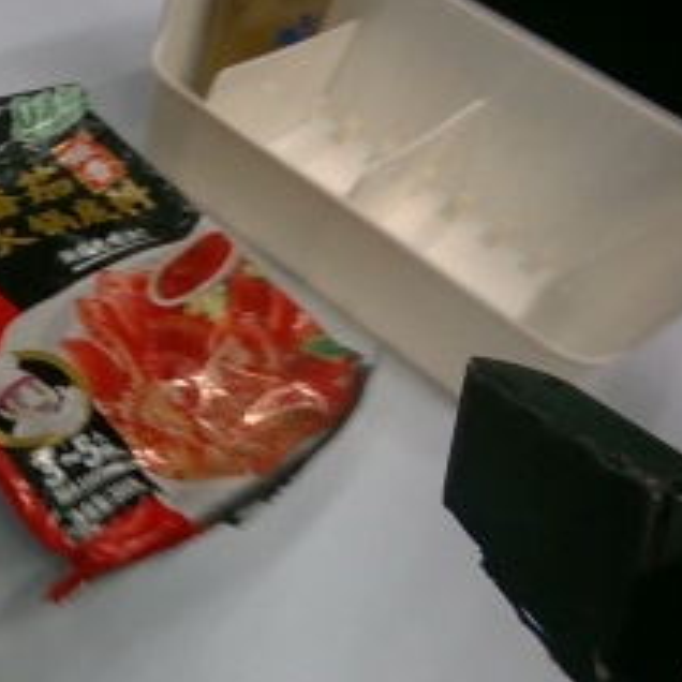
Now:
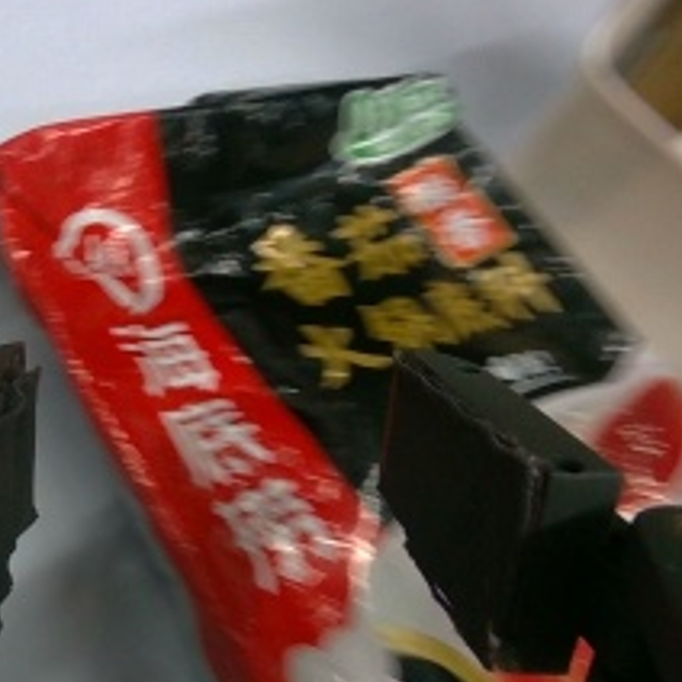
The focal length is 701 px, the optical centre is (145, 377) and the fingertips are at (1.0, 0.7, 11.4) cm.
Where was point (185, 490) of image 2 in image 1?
out of view
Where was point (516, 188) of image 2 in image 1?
[126, 143]
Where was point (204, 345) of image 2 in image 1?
out of view
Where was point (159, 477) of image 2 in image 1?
out of view
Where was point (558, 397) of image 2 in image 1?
[146, 251]
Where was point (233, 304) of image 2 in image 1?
out of view
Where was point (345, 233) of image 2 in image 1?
[22, 182]
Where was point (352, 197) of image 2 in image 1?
[26, 162]
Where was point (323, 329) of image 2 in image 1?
out of view
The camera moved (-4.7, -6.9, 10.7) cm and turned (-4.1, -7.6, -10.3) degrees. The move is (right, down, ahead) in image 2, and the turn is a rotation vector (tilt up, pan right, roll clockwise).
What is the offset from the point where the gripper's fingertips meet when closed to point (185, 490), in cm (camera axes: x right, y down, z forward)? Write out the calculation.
In image 1: out of view, so can't triangulate
Depth ≈ 12.0 cm
Right of the camera = (x - centre x) × depth / focal length = (185 - 145) × 12.0 / 701 = 0.7 cm
Down from the camera = (y - centre y) × depth / focal length = (490 - 377) × 12.0 / 701 = 1.9 cm
Offset = (right, down, depth) - fingertips = (0.7, 1.9, 12.0) - (1.0, 0.7, 11.4) = (-0.3, 1.2, 0.6) cm
If I closed now, would that point be between the fingertips? maybe
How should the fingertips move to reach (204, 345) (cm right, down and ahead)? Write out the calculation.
In image 1: out of view, so can't triangulate
Depth ≈ 14.2 cm
Right of the camera = (x - centre x) × depth / focal length = (204 - 145) × 14.2 / 701 = 1.2 cm
Down from the camera = (y - centre y) × depth / focal length = (345 - 377) × 14.2 / 701 = -0.6 cm
Offset = (right, down, depth) - fingertips = (1.2, -0.6, 14.2) - (1.0, 0.7, 11.4) = (0.2, -1.3, 2.8) cm
If I closed now, would that point be between the fingertips? no
